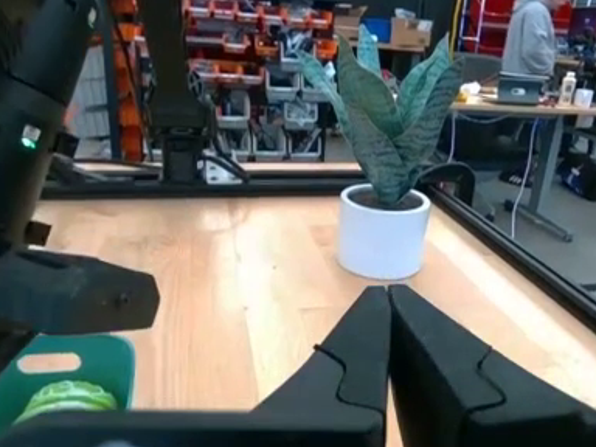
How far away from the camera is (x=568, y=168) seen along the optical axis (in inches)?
134.09

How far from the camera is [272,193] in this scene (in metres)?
0.733

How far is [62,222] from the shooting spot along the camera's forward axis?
2.007ft

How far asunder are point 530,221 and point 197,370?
113.97 inches

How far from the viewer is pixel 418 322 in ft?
0.272

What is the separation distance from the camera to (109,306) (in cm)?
17.8

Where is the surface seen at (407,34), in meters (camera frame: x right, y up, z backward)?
(0.772, 1.326, -3.451)

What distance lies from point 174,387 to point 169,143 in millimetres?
420

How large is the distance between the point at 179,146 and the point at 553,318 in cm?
51.1

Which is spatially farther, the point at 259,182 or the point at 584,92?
the point at 584,92

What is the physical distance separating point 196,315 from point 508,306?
28.7 cm

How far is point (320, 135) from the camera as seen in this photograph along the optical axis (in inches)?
90.19

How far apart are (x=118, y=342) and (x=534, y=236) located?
274.4cm

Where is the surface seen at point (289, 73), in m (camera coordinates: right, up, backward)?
(-0.033, 0.638, -2.134)

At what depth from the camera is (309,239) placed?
0.599 meters

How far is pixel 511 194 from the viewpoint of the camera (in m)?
3.184

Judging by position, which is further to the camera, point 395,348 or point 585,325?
point 585,325

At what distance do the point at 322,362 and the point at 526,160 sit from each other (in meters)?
3.099

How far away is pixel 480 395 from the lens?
0.059 meters

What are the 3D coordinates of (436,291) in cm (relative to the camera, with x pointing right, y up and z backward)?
(13.8, -6.7, -48.7)

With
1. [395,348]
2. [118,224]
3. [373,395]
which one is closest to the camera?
[373,395]

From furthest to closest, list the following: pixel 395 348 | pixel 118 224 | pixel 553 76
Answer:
pixel 553 76 → pixel 118 224 → pixel 395 348

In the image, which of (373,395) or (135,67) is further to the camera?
(135,67)
